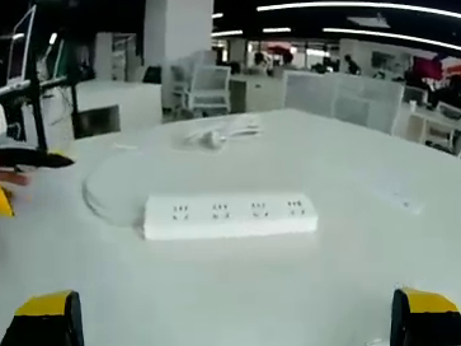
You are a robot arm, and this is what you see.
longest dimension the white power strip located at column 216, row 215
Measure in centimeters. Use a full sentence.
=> The actual length of the white power strip located at column 216, row 215 is close to 19.8 centimeters.
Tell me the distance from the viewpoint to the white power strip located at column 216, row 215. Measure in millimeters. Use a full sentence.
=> The white power strip located at column 216, row 215 lies at roughly 293 millimeters from the camera.
